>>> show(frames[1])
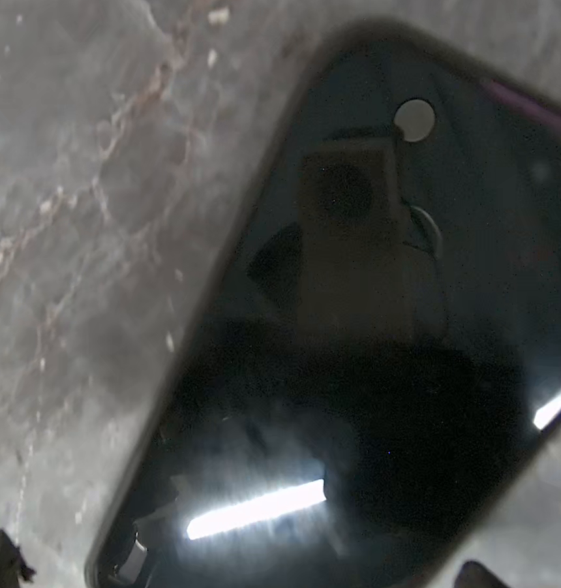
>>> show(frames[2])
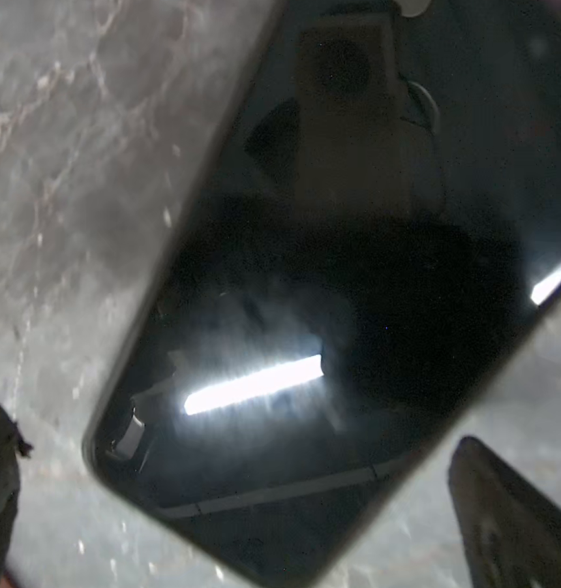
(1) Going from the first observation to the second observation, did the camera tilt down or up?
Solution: down
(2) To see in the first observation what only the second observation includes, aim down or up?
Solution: down
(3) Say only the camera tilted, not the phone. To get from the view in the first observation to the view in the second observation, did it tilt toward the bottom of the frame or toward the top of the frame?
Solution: toward the bottom of the frame
